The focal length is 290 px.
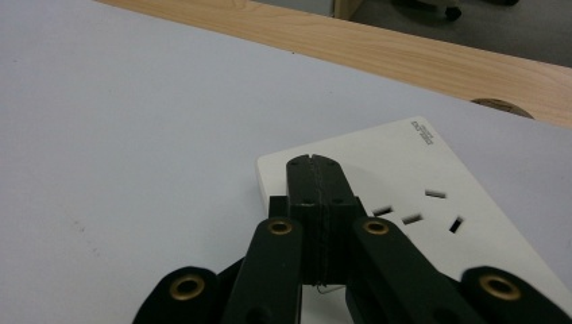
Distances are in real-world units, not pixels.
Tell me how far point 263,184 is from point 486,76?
209 mm

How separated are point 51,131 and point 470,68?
0.304 meters

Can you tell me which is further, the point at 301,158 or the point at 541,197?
the point at 541,197

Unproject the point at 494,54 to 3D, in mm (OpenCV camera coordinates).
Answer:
(172, -88, 240)

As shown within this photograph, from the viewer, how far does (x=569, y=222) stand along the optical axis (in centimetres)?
13.1

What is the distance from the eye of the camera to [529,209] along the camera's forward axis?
0.445 ft

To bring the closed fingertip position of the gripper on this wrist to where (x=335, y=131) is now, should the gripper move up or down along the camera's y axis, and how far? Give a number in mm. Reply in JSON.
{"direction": "up", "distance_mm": 24}

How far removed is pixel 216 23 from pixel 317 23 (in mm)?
101

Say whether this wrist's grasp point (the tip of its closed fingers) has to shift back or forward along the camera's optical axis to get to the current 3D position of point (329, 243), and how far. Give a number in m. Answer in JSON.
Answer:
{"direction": "back", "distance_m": 0.035}

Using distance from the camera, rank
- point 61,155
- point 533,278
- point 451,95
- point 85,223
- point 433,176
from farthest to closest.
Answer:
point 451,95
point 61,155
point 85,223
point 433,176
point 533,278

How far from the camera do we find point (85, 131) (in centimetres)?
18.4

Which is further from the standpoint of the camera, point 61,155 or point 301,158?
point 61,155

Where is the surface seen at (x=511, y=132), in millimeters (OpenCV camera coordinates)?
(127, -16, 163)

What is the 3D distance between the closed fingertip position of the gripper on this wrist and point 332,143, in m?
0.029

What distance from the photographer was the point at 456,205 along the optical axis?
11.2cm

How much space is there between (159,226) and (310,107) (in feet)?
0.359

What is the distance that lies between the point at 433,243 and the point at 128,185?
0.148 meters

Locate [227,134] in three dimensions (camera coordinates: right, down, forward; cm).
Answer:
(-3.5, -1.6, 17.5)

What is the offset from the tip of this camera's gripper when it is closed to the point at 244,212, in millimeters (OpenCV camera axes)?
(-29, 18, 31)

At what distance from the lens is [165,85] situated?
8.15 inches

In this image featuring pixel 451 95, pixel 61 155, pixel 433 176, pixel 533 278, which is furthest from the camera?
pixel 451 95

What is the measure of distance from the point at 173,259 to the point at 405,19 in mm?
1585

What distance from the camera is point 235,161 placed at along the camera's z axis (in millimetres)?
163

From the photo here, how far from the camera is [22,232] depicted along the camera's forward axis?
0.472 feet

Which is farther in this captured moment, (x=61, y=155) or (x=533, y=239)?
(x=61, y=155)

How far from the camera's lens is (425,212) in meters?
0.111

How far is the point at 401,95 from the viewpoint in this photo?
186mm
